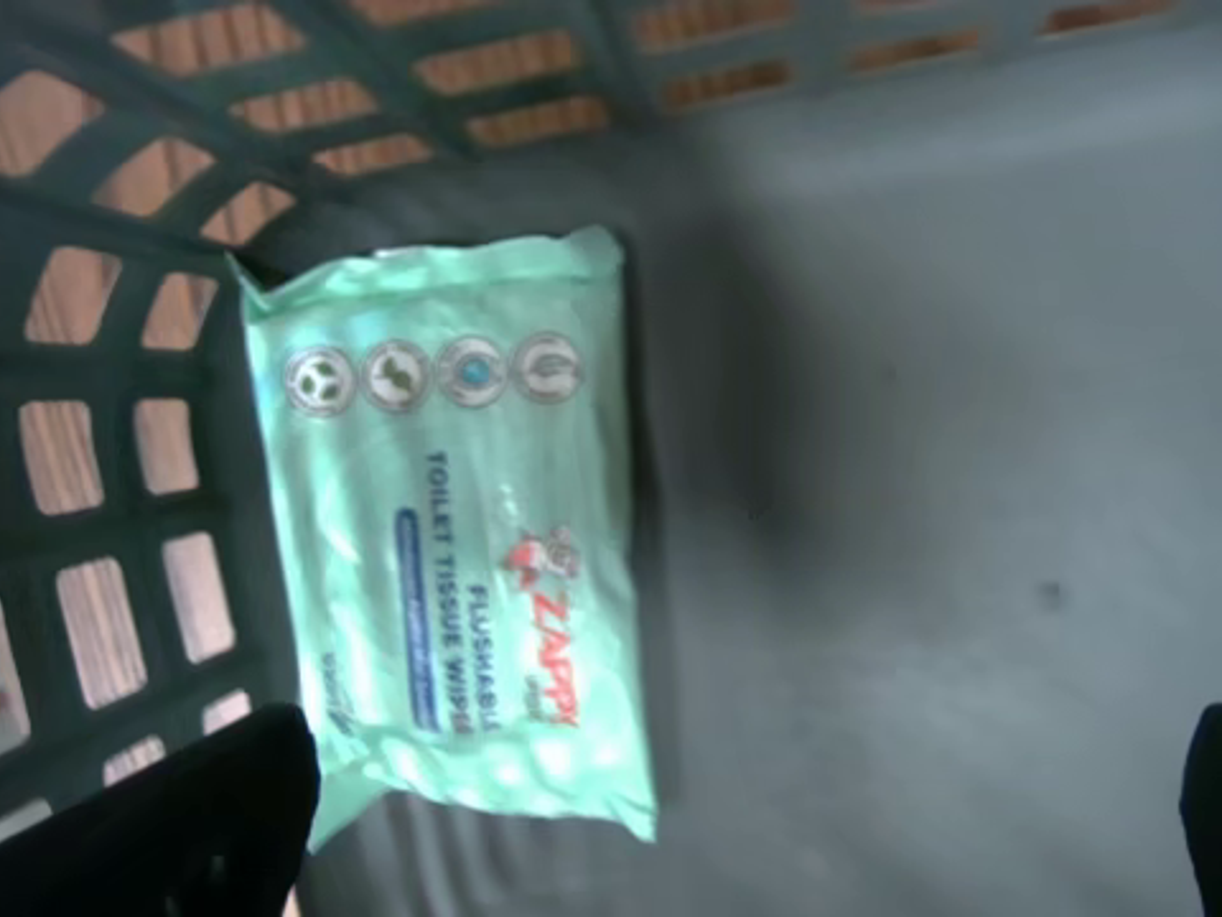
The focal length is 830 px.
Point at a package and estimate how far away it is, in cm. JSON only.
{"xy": [436, 355], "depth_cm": 16.8}
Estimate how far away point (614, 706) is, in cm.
17.9
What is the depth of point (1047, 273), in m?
0.180
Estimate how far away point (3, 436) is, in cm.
13.4
